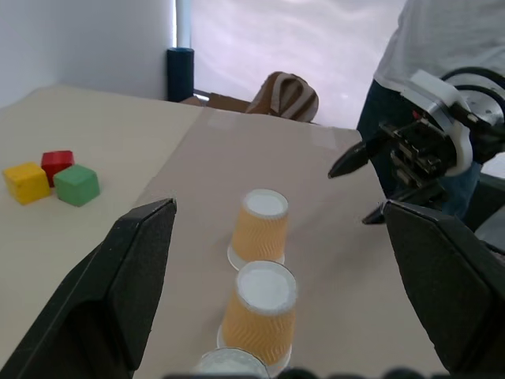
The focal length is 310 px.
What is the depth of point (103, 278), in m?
0.061
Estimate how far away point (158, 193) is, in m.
0.482
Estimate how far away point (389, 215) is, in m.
0.100
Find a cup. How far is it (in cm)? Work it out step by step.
Position in the image: (258, 240)
Opposite edges: (235, 228), (286, 232)
Size in pixels = √((286 - 235)² + (232 - 228)²) = 51 px
Real size ≈ 5.7 cm
Distance = focal length × real size / size in pixels = 310 × 5.7 / 51 = 34.6 cm
